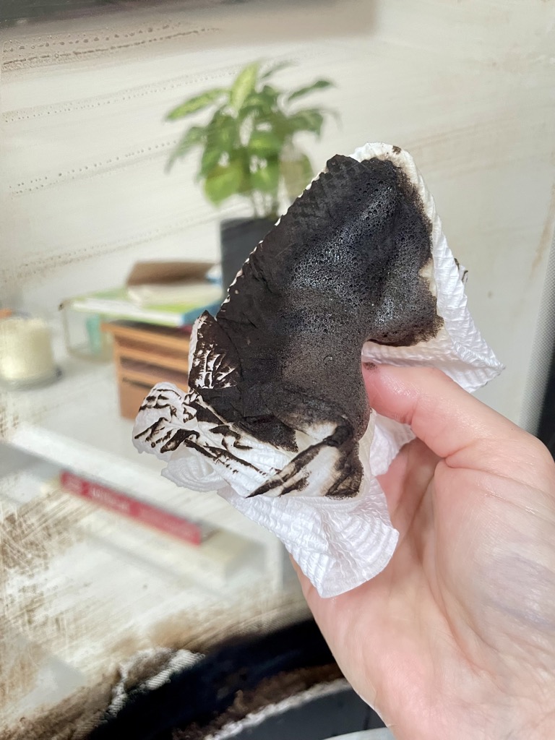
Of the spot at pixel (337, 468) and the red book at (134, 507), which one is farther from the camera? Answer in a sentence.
The red book at (134, 507) is farther.
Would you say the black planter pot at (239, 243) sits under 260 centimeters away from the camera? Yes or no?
Yes
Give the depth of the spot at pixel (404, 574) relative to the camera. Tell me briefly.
95.7 centimeters, roughly.
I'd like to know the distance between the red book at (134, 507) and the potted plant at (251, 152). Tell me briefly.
Roughly 53.0 centimeters.
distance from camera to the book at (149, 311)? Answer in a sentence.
I'd estimate 103.1 centimeters.
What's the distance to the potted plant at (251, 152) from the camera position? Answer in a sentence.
It's 102.6 centimeters away.
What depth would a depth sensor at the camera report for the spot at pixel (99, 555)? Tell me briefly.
Approximately 105.9 centimeters.
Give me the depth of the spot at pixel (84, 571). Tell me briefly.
Roughly 104.3 centimeters from the viewpoint.
